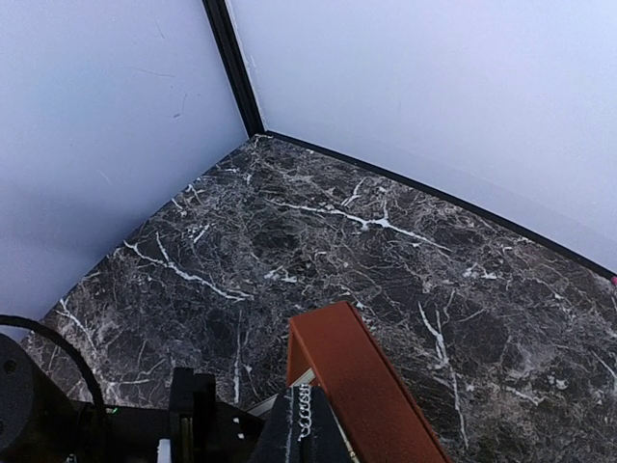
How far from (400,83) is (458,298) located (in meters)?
0.291

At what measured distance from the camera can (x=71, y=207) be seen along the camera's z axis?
1.579 feet

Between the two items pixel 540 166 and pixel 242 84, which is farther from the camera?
pixel 242 84

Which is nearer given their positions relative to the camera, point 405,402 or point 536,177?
point 405,402

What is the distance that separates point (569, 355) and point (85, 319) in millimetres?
656

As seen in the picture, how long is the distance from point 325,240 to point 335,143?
0.228 meters

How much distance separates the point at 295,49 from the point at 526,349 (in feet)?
1.778

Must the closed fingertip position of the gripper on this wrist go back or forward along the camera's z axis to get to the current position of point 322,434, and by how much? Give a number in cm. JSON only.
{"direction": "back", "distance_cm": 2.8}

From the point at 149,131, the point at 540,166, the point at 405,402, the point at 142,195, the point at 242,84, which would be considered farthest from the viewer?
the point at 242,84

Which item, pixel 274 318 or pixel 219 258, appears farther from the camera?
pixel 219 258

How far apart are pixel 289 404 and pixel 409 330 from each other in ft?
0.958

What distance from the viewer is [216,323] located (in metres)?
0.390

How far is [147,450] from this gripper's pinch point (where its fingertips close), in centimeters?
11.8

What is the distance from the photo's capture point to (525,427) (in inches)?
9.18

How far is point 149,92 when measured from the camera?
0.513 m

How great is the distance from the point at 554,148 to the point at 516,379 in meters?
0.267

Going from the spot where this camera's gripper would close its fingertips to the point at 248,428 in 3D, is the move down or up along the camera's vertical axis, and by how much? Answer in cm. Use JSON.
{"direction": "down", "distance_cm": 6.4}

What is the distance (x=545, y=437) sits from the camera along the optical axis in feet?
0.719

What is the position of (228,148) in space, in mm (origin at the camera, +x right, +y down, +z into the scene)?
(-157, -187, 709)

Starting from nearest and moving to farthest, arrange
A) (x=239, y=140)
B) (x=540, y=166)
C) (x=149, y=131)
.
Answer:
(x=540, y=166) → (x=149, y=131) → (x=239, y=140)

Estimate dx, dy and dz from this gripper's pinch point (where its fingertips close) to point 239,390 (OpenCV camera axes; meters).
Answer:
(-0.066, 0.120, 0.235)

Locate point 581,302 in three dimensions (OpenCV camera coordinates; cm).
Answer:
(34.6, 8.6, 29.6)

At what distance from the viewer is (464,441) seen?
0.245 meters

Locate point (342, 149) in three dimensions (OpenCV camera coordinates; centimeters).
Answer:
(7.9, -15.1, 58.6)

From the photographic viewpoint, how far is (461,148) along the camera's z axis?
0.408 m

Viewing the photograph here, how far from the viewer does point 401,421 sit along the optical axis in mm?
105

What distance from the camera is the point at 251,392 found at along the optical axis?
1.066 ft
